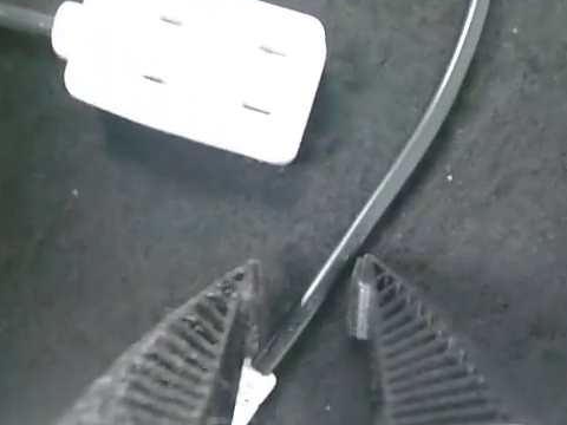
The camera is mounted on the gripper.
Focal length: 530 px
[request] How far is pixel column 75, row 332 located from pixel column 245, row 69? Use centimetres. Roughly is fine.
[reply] 8cm
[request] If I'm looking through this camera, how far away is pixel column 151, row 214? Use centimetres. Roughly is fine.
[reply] 13cm
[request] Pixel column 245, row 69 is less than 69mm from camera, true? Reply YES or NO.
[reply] NO
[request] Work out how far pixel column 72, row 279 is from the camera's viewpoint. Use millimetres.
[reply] 133mm
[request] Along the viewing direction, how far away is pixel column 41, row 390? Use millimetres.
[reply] 135mm
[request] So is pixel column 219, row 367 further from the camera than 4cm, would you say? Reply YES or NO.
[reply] YES
